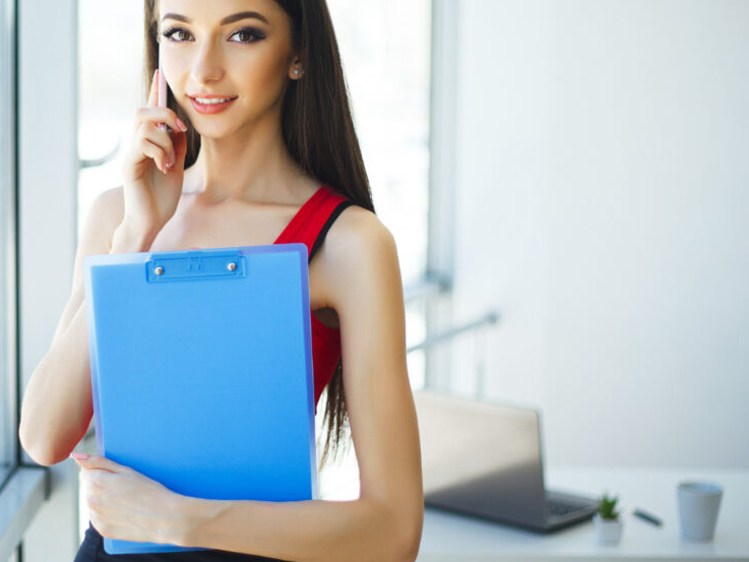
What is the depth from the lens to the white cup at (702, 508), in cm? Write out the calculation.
Edge pixels: (699, 480), (699, 543)
Actual size across the line of sight ≈ 12.9 cm
Size in pixels = 543 - 480 = 63 px
Focal length ≈ 940 px
Distance = focal length * actual size / size in pixels = 940 * 12.9 / 63 = 192.5 cm
